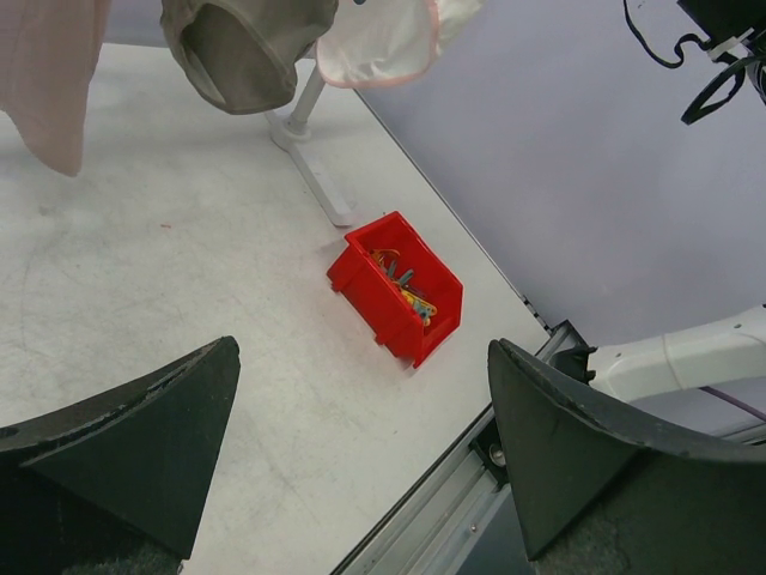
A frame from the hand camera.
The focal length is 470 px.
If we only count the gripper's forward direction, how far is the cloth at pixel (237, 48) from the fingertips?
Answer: Approx. 34.3 cm.
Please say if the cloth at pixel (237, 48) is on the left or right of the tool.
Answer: Easy: left.
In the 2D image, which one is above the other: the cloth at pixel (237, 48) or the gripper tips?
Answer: In the 2D image, the cloth at pixel (237, 48) is above the gripper tips.
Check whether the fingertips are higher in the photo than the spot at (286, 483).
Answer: Yes.
